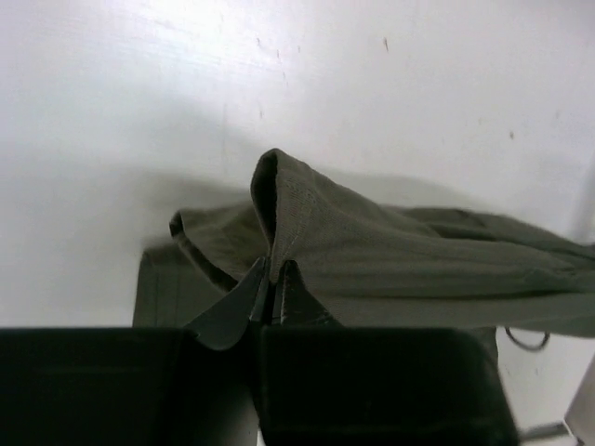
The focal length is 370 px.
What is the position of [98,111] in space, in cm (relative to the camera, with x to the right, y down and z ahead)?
(-15.3, -9.1, 28.9)

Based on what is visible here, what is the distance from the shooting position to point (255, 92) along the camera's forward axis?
1.063ft

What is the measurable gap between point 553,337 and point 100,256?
0.69m

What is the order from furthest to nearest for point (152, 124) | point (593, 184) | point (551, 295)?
1. point (593, 184)
2. point (551, 295)
3. point (152, 124)

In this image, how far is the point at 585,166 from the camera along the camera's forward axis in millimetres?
501

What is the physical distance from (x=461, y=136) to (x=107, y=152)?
1.207ft

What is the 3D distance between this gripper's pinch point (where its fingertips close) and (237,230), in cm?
17.5

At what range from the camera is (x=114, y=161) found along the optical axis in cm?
30.4

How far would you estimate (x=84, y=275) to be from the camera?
0.32m

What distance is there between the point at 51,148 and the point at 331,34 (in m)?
0.26

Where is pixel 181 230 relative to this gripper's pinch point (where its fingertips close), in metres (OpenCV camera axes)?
(-0.093, -0.013, 0.182)

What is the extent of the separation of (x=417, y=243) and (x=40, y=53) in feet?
1.15

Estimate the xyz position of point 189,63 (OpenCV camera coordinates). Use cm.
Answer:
(-8.4, -13.5, 30.0)

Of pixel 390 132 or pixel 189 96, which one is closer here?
pixel 189 96

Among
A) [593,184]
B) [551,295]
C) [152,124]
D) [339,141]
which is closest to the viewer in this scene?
[152,124]

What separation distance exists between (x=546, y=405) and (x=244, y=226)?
2.298 feet

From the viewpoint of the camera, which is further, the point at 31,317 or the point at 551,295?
the point at 551,295

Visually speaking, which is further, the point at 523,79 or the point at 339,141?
the point at 523,79

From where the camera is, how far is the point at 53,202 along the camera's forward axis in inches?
11.72

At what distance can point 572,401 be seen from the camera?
711 millimetres

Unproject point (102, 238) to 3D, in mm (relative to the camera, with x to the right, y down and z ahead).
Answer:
(-165, 10, 319)

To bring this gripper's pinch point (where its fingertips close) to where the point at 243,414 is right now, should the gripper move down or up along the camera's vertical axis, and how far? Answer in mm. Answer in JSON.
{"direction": "down", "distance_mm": 18}

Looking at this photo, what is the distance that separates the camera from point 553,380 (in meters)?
0.65

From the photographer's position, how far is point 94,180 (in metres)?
0.30

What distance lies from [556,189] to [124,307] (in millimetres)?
559

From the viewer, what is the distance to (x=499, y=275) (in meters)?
0.39

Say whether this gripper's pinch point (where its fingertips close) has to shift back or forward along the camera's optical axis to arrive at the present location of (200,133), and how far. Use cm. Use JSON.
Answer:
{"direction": "forward", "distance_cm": 17.0}
